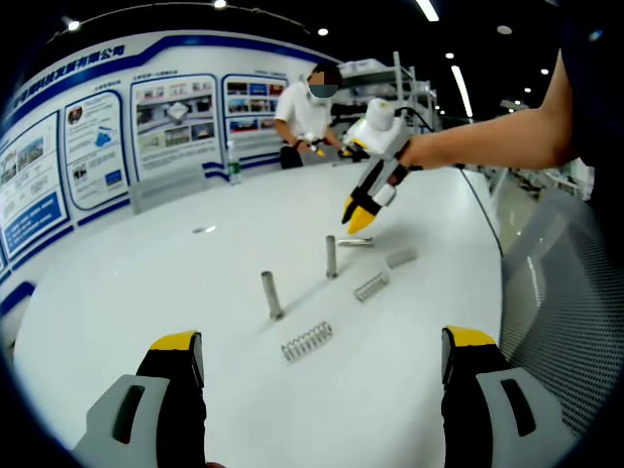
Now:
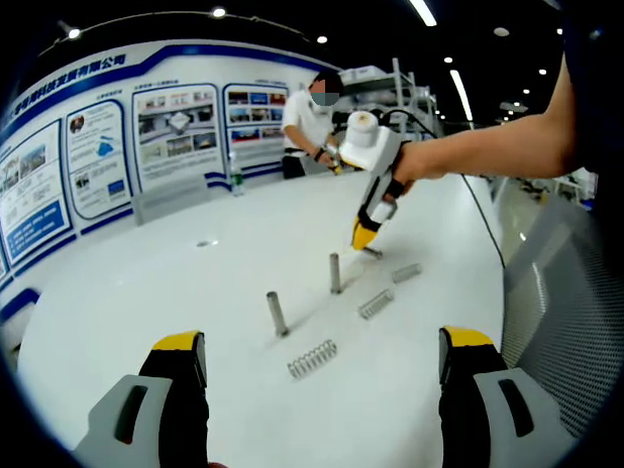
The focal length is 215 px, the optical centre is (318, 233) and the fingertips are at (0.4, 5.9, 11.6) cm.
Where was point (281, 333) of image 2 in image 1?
[275, 315]
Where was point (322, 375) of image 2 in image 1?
[317, 359]
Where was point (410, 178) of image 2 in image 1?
[414, 163]
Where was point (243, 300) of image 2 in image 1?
[238, 285]
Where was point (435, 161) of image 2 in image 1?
[439, 150]
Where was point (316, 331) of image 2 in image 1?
[311, 313]
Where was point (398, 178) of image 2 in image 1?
[403, 163]
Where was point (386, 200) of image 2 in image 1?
[390, 183]
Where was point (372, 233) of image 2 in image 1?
[370, 216]
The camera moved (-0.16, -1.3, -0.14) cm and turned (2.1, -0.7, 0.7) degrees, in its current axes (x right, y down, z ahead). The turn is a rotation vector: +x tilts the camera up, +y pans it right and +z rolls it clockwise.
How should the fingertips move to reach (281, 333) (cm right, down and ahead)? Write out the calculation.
In image 1: (275, 315)
Lens distortion: small
With the camera's turn undone = (275, 315) rotated by (-2.1, 0.7, -0.7) degrees = (278, 324)
Shift in y = 324 - 333 = -9 px, too small to triangulate
Depth ≈ 21.3 cm
Right of the camera ≈ -4.0 cm
Down from the camera ≈ 10.8 cm
From the fingertips = (right, down, depth) - fingertips = (-4.0, 10.8, 21.3) - (0.4, 5.9, 11.6) = (-4.4, 4.9, 9.7) cm
Between the fingers? no
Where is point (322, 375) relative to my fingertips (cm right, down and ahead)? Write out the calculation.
In image 1: (317, 359)
Lens distortion: too large to triangulate
Depth ≈ 16.7 cm
Right of the camera ≈ 0.3 cm
Down from the camera ≈ 13.2 cm
From the fingertips = (right, down, depth) - fingertips = (0.3, 13.2, 16.7) - (0.4, 5.9, 11.6) = (-0.1, 7.3, 5.1) cm
Between the fingers? no
